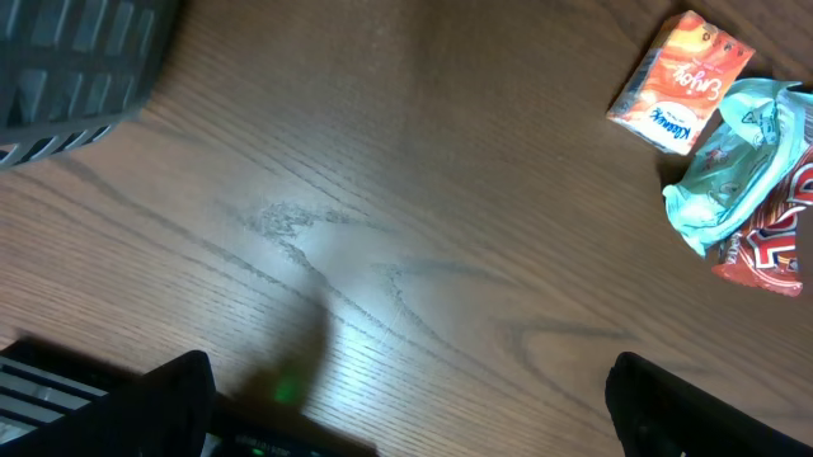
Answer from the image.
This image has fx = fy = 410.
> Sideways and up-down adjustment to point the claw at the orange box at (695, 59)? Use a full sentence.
To face the orange box head-on, the hand should translate 0.177 m to the right and 0.055 m up.
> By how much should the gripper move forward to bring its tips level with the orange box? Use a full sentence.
The approach depth from the fingertips to the orange box is about 0.202 m.
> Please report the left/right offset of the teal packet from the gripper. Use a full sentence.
The off-center distance of the teal packet from the gripper centerline is 0.227 m to the right.
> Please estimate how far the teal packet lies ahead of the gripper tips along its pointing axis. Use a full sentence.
The gripper's remaining advance to be level with the teal packet is 0.193 m.
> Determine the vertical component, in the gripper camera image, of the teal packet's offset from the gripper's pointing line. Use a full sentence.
In the gripper frame, the vertical correction needed to align with the teal packet is 0.002 m up.
